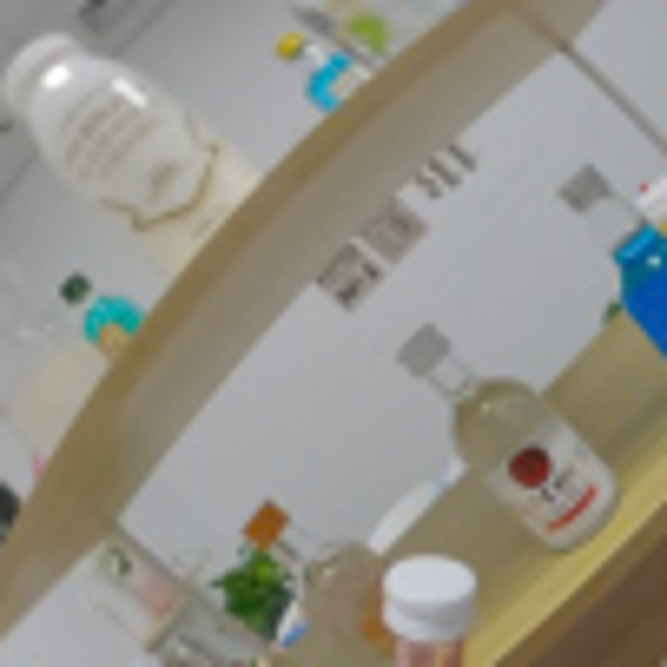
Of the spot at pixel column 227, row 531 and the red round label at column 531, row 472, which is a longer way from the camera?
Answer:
the spot at pixel column 227, row 531
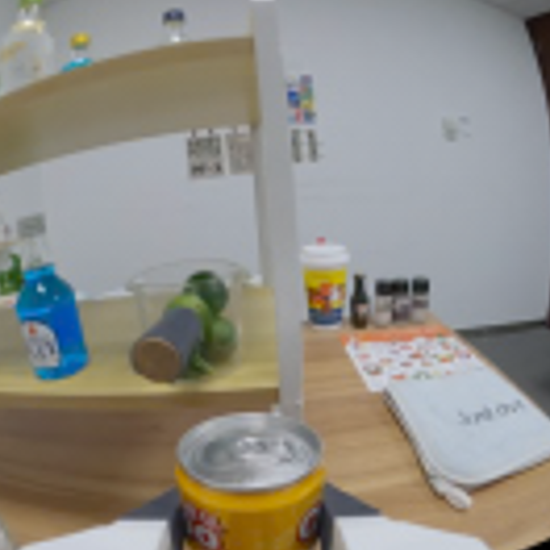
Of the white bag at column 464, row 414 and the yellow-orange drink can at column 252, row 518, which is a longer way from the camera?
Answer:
the white bag
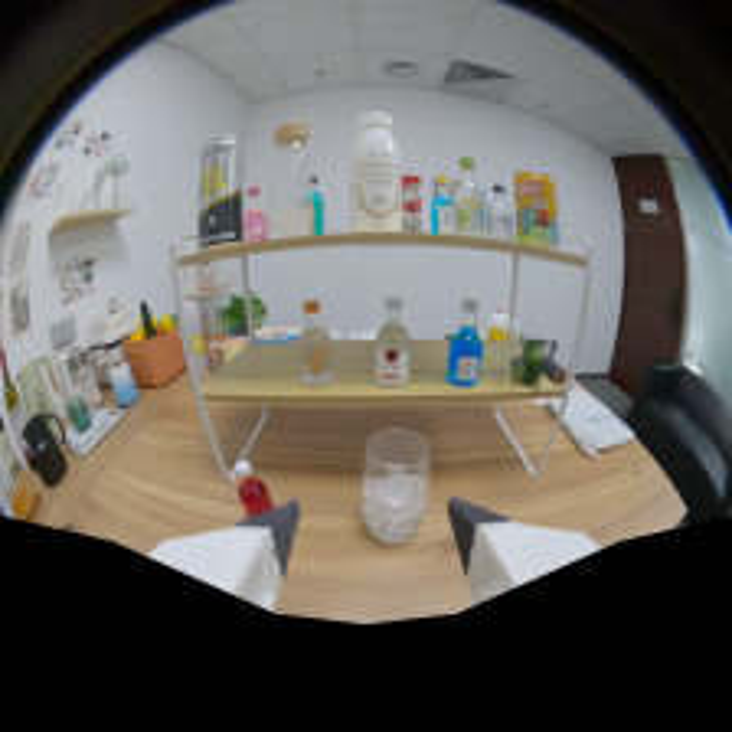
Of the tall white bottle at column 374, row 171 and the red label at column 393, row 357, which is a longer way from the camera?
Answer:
the red label
